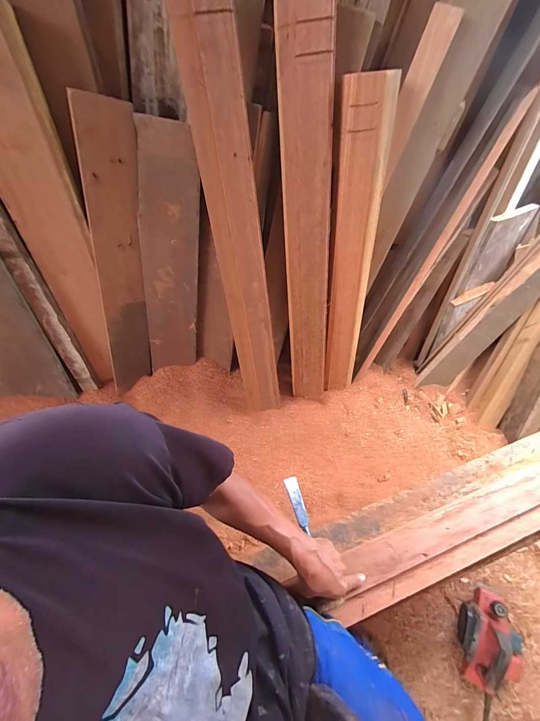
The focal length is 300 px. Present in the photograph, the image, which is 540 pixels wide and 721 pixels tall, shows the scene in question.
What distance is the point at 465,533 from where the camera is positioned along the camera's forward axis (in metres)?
0.616

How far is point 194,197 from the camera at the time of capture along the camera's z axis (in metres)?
0.642

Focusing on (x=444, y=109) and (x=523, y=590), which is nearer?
(x=444, y=109)

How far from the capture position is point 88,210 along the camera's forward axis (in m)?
0.638

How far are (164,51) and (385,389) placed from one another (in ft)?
3.687

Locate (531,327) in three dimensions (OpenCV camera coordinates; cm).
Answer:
(92.2, -11.6, 104.7)

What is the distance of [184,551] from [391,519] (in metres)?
0.573

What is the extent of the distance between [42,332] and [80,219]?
0.329 meters

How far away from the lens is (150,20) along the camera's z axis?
1.855 ft

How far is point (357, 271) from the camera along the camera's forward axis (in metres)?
0.778

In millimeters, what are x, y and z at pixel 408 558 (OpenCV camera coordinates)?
(277, 397, 596)

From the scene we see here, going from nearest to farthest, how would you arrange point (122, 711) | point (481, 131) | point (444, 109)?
point (122, 711)
point (444, 109)
point (481, 131)

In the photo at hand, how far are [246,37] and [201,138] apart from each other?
19.5 centimetres

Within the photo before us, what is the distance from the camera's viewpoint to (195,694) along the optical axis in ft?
0.878

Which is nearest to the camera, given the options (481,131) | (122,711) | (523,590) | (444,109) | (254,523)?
(122,711)

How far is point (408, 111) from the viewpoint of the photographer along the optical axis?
2.052 feet

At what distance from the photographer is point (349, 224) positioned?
2.311 ft

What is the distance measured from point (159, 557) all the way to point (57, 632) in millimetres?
78

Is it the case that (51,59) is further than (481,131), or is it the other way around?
(481,131)

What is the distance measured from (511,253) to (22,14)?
130.6 centimetres

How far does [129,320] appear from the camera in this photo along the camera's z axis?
0.813 meters

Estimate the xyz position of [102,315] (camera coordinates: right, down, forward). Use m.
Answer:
(-0.440, -0.118, 0.779)

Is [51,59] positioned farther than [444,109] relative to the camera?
No
